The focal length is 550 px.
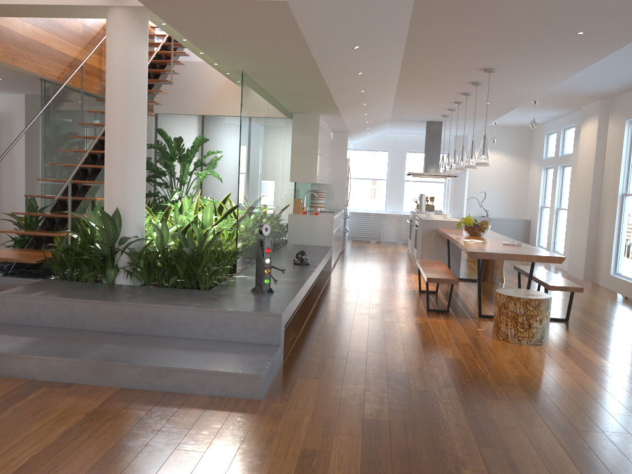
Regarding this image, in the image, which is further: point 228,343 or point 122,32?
point 122,32

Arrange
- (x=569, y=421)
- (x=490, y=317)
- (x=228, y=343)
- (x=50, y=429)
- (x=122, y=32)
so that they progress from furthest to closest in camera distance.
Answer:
(x=490, y=317)
(x=122, y=32)
(x=228, y=343)
(x=569, y=421)
(x=50, y=429)

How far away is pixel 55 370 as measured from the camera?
3294 millimetres

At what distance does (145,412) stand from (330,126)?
23.6ft

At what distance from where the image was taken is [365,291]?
263 inches

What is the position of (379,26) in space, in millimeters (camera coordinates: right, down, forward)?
(473, -1560, 4051)

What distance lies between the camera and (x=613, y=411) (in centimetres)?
326

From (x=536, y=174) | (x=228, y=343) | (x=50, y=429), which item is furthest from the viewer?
(x=536, y=174)

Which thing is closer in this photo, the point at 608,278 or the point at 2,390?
the point at 2,390

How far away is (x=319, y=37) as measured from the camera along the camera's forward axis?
12.8ft

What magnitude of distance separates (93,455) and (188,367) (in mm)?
831

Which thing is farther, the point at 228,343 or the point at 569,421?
the point at 228,343

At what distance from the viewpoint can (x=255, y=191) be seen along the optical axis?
5.79m

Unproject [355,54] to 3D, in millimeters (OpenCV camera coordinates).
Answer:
(332, -1552, 4642)

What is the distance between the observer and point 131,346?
140 inches

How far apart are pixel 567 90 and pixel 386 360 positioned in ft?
17.7

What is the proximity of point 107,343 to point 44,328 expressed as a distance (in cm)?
62

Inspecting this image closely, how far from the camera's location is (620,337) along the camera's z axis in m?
5.00

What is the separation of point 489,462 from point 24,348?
110 inches

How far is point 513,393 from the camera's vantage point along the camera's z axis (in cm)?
347

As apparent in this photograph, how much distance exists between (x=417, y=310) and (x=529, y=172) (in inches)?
297

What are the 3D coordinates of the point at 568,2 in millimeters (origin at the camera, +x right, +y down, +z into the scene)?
(1656, -1538, 3595)

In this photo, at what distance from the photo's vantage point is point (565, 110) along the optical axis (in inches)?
364
